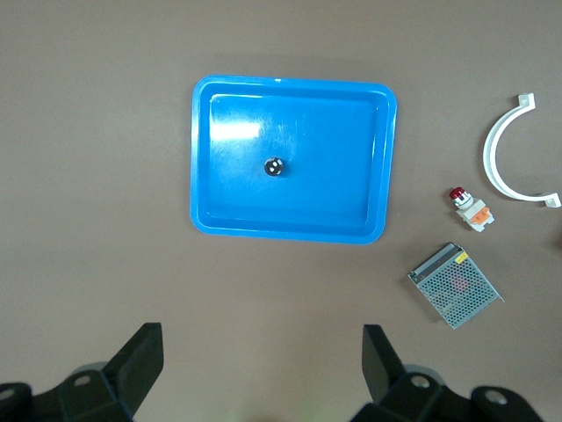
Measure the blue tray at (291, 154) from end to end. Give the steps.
Real size ≈ 33.2 cm
Edges: (191, 154), (390, 164)
Size in the image = √((390 - 191)² + (164 - 154)²) = 199 px
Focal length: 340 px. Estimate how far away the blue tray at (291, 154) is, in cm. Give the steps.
Depth = focal length × real size / size in the image = 340 × 33.2 / 199 = 56.7 cm
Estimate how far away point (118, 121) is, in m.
0.593
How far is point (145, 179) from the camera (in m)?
0.608
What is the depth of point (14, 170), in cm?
61.3
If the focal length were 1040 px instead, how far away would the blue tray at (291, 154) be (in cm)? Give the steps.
Depth = focal length × real size / size in the image = 1040 × 33.2 / 199 = 173.5 cm
